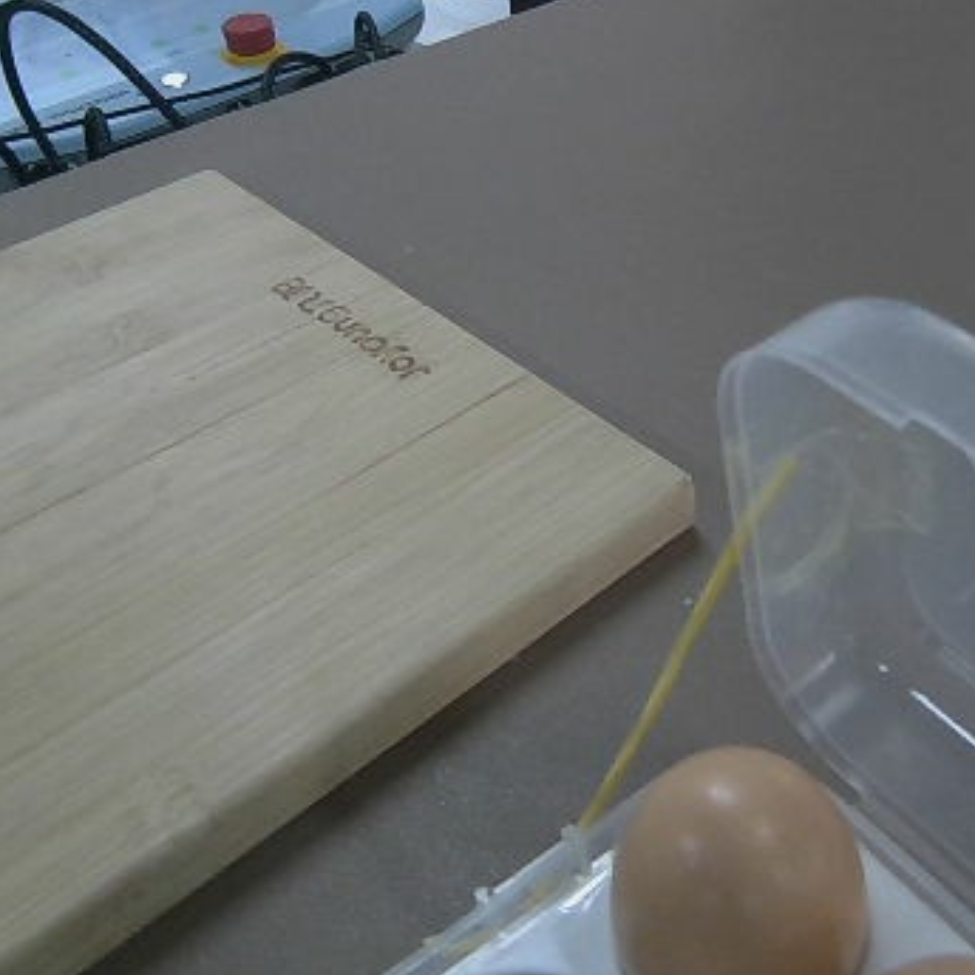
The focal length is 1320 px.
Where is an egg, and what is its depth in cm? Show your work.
Location: (738, 882)
Opposite edges: (613, 888), (865, 888)
Span in the image = 865 - 613 = 252 px
Physical span ~ 4.1 cm
Distance = focal length * physical span / span in the image = 1320 * 4.1 / 252 = 21.5 cm
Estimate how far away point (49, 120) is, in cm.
70.2
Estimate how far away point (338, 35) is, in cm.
78.5
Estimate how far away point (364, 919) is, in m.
0.26
